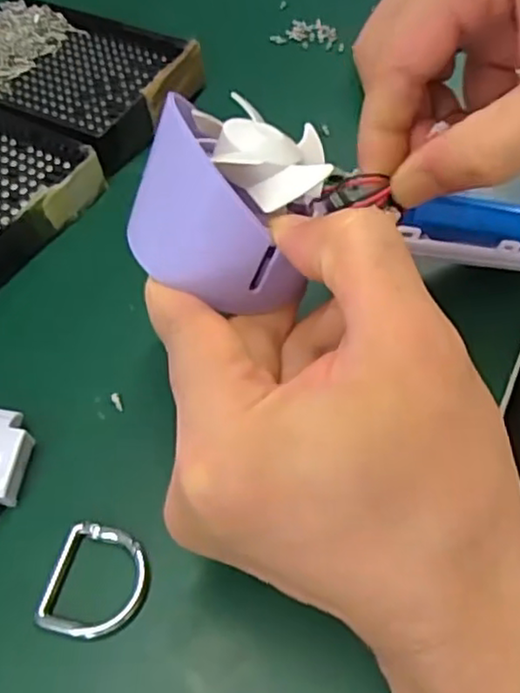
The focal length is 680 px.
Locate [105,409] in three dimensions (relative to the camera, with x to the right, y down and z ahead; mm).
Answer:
(-59, 23, 265)

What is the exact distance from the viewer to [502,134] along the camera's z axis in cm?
19.5

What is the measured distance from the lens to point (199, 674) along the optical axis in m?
0.216

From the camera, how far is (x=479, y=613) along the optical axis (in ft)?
0.526

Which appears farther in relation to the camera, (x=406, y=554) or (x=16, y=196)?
(x=16, y=196)

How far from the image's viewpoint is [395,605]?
0.165 meters

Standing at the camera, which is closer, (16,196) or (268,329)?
(268,329)

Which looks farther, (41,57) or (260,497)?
(41,57)

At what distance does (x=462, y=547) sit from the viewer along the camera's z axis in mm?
159

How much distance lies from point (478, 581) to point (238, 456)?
0.062 meters

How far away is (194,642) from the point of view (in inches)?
8.68

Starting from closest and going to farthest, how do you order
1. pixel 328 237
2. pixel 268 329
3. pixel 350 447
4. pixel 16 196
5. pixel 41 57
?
pixel 350 447 < pixel 328 237 < pixel 268 329 < pixel 16 196 < pixel 41 57

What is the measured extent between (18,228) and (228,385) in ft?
0.564

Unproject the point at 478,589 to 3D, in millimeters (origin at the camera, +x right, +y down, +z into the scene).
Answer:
(50, 55, 160)

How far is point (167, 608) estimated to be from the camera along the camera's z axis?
22.6 centimetres

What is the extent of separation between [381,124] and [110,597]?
177mm

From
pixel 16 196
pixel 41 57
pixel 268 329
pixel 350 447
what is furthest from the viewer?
pixel 41 57

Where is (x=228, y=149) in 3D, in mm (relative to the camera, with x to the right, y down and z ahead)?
(-10, -60, 202)

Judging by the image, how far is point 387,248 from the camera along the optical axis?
6.85 inches

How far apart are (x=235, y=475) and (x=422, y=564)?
0.155ft

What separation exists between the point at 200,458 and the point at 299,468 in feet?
0.075

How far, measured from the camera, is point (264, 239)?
19.8cm

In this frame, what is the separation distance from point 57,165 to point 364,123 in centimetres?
16.9
